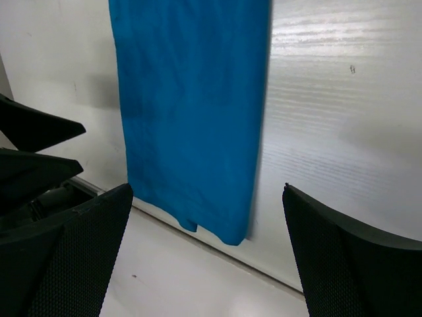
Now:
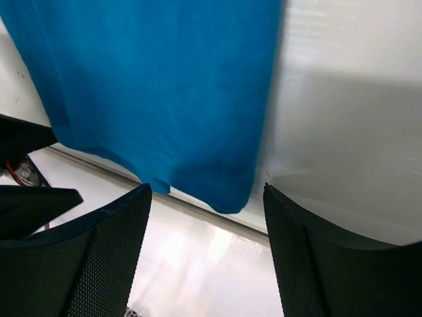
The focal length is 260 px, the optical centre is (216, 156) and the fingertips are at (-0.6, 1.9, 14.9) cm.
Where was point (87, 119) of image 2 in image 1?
[153, 178]
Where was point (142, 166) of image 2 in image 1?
[180, 211]
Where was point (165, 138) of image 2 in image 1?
[199, 193]
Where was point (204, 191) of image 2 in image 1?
[216, 226]
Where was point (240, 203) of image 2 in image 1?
[240, 235]
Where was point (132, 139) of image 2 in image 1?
[178, 193]
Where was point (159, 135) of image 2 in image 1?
[195, 191]
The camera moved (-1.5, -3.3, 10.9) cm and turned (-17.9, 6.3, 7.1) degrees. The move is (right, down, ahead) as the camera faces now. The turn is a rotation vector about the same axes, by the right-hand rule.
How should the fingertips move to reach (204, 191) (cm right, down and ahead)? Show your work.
In image 1: (216, 226)
Lens distortion: small
With the camera's turn undone = (216, 226) rotated by (17.9, -6.3, -7.1) degrees = (191, 145)
Shift in y = 145 - 191 = -46 px
Pixels from centre = 145 - 156 = -11 px
Depth = (focal length * move down - pixels from centre * move ahead) / shift = (260 * (-3.3) - (-11) * 10.9) / (-46) = (-858 - (-119.9)) / (-46) = -738.1 / (-46) = 16.0 cm
Right of the camera = (x - centre x) * depth / focal length = (204 - 216) * 16.0 / 260 = -0.7 cm
Down from the camera = (y - centre y) * depth / focal length = (191 - 156) * 16.0 / 260 = 2.2 cm
Offset = (right, down, depth) - fingertips = (-0.7, 2.2, 16.0) - (-0.6, 1.9, 14.9) = (-0.1, 0.3, 1.1) cm
Between the fingers? yes
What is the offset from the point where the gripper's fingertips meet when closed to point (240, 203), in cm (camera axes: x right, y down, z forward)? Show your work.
In image 1: (240, 235)
Lens distortion: small
With the camera's turn undone = (240, 235) rotated by (17.9, -6.3, -7.1) degrees = (215, 150)
Shift in y = 150 - 203 = -53 px
Pixels from centre = 150 - 156 = -6 px
Depth = (focal length * move down - pixels from centre * move ahead) / shift = (260 * (-3.3) - (-6) * 10.9) / (-53) = (-858 - (-65.4)) / (-53) = -792.6 / (-53) = 15.0 cm
Right of the camera = (x - centre x) * depth / focal length = (240 - 216) * 15.0 / 260 = 1.4 cm
Down from the camera = (y - centre y) * depth / focal length = (203 - 156) * 15.0 / 260 = 2.7 cm
Offset = (right, down, depth) - fingertips = (1.4, 2.7, 15.0) - (-0.6, 1.9, 14.9) = (2.0, 0.8, 0.1) cm
Between the fingers? yes
